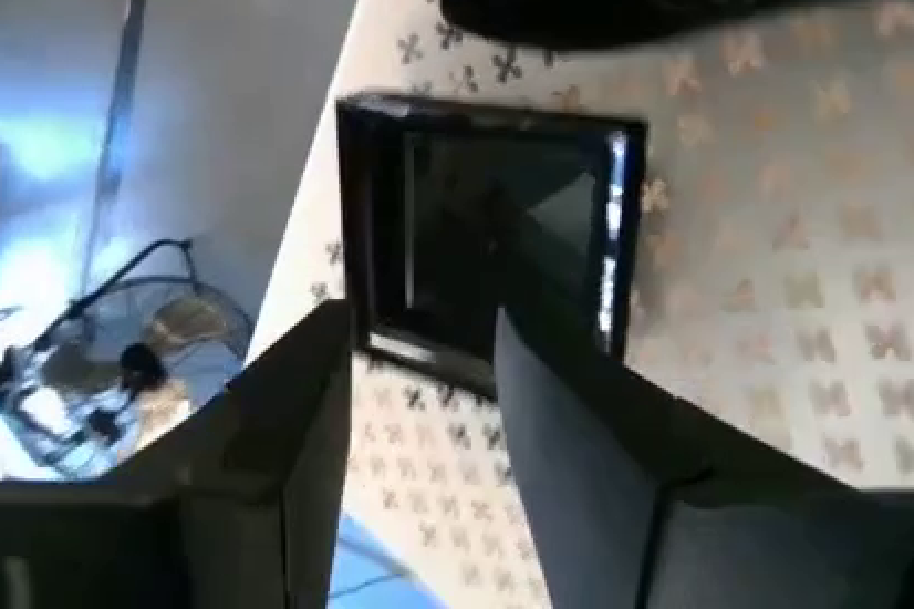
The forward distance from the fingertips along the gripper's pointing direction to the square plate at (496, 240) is 0.046 meters.
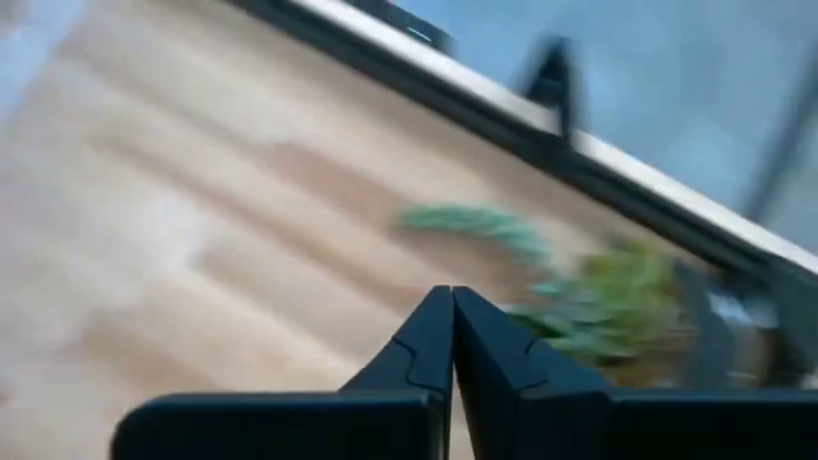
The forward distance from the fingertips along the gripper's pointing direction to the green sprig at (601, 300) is 0.110 meters.
